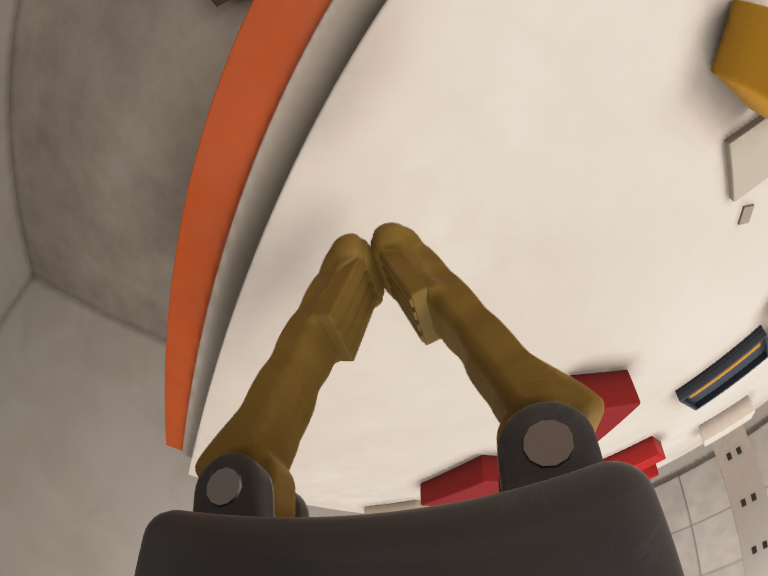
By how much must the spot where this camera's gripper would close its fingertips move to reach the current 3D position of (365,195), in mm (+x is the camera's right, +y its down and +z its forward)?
(-8, -43, 66)

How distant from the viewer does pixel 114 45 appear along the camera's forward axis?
27.28 inches

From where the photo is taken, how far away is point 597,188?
190 millimetres

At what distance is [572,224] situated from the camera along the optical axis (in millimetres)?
211

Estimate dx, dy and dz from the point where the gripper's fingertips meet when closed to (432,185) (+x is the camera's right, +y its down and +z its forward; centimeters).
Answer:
(3.1, -4.8, 6.1)

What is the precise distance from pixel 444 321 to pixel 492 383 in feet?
0.08

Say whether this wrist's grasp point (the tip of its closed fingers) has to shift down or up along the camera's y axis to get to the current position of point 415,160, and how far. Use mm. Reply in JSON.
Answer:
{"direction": "up", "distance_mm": 59}

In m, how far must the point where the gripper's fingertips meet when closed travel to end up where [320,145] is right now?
0.09

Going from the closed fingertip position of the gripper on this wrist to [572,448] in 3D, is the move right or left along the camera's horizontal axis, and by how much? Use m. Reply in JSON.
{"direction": "right", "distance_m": 0.034}

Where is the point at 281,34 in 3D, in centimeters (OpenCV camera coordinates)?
(-6.6, -16.4, 17.9)

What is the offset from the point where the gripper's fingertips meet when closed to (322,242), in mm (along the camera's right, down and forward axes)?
(-38, -18, 90)

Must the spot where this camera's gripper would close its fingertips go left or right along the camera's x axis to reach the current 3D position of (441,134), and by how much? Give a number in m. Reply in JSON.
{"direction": "right", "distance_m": 0.033}

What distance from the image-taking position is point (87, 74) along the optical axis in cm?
73.6

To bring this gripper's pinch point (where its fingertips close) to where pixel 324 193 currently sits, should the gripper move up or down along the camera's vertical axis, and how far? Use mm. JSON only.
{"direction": "up", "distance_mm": 44}

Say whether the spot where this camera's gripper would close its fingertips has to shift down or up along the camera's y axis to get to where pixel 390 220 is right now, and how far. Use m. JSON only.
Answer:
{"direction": "up", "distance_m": 0.030}

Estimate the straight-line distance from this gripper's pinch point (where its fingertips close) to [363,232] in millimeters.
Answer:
88

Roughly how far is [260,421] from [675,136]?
26.6 cm

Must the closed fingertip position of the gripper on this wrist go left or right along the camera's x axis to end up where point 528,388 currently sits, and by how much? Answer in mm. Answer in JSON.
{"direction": "right", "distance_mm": 31}

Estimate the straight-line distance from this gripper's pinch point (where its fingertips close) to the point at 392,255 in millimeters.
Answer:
23

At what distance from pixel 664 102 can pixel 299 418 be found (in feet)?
0.82
